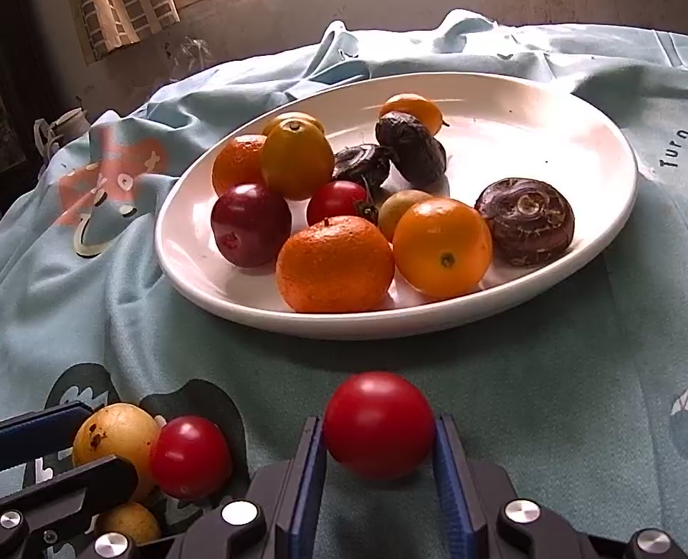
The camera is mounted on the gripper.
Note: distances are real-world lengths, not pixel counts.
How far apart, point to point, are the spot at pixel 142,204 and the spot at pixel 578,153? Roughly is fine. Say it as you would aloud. twelve inches
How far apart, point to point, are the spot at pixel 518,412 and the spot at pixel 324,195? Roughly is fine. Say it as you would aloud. five inches
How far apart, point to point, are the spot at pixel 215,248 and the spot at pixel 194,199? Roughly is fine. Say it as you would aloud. two inches
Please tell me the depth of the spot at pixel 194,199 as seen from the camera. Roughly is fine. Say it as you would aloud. ten inches
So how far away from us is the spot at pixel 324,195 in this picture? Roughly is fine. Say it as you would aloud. eight inches
